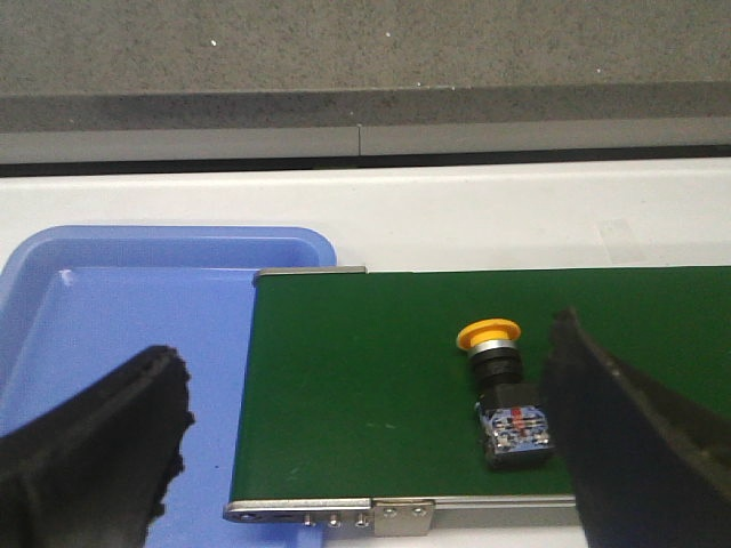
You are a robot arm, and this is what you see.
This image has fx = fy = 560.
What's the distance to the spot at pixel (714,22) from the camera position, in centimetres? 53.1 centimetres
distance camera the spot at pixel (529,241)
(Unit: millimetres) 492 millimetres
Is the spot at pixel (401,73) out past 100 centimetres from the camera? no
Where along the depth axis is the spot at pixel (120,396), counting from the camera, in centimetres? 9.0 centimetres
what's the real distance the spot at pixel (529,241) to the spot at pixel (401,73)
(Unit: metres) 0.185 metres
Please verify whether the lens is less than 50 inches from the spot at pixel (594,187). yes
